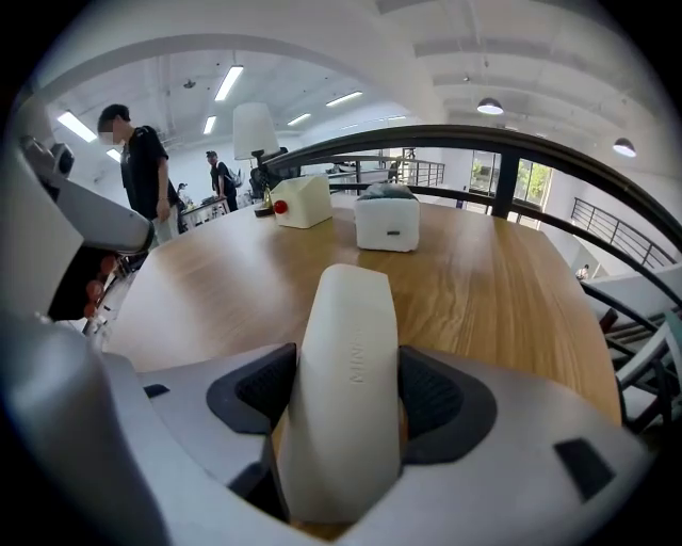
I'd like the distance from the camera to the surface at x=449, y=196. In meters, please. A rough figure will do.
I'd estimate 0.51 meters.

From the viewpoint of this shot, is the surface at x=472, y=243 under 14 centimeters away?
no

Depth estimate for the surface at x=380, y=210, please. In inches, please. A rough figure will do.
That's 8 inches.

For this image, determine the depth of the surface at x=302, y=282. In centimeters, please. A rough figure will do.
That's 19 centimeters.

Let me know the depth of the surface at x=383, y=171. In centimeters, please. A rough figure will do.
Somewhere near 252 centimeters.

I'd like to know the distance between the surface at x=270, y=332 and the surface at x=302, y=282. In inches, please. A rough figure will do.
Looks like 3 inches.

